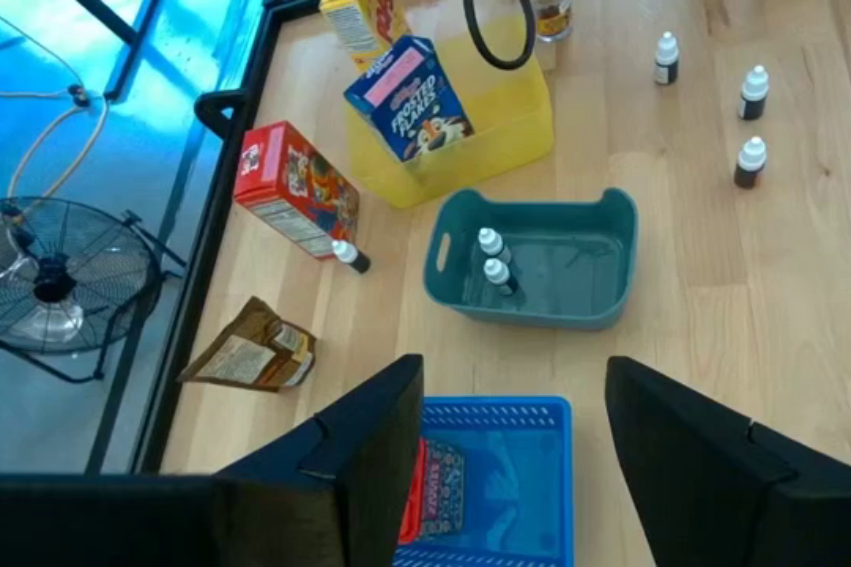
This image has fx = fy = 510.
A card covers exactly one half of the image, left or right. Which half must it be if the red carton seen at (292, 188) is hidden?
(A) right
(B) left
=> B
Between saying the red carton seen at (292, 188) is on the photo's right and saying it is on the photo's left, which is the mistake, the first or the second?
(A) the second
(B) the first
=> B
